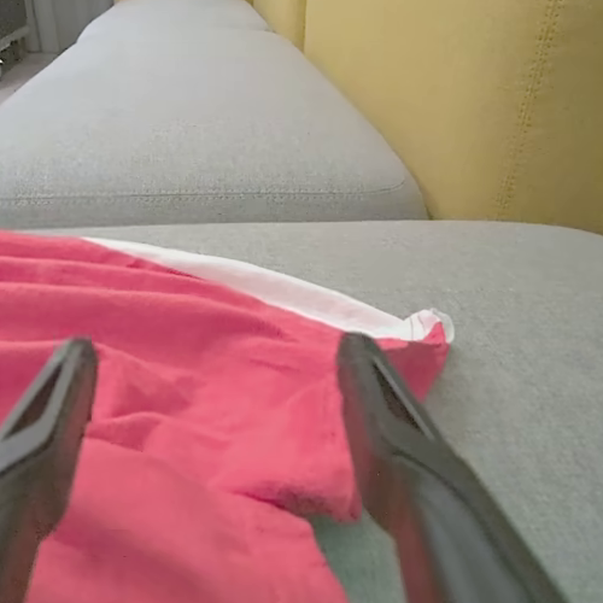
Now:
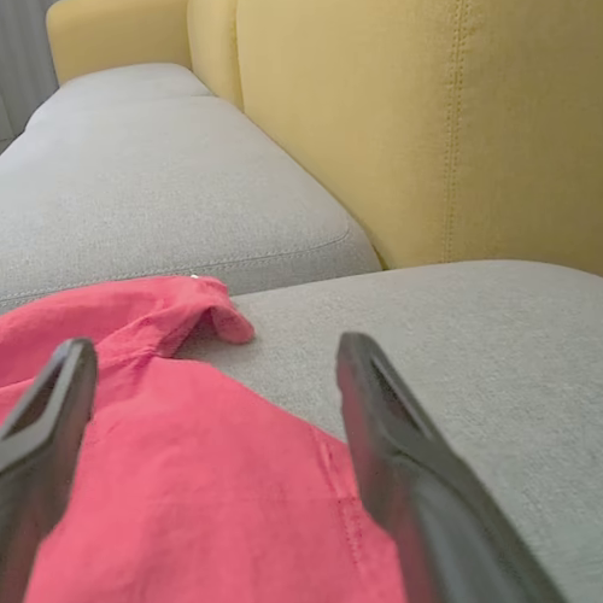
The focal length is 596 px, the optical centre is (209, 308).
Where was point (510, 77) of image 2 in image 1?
[602, 41]
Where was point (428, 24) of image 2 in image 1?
out of view
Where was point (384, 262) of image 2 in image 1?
[432, 218]
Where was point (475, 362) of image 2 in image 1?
[529, 310]
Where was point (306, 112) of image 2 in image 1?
[374, 57]
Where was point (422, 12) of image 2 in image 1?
out of view
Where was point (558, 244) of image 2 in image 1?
out of view
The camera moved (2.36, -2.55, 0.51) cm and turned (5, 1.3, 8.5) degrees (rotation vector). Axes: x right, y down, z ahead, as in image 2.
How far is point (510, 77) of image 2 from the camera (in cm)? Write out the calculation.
Same point in image 1: (602, 41)
Lens distortion: too large to triangulate
Depth by eye ≈ 50.3 cm
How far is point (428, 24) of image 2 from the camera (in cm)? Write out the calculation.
Same point in image 1: out of view, so can't triangulate
Depth by eye ≈ 52.1 cm
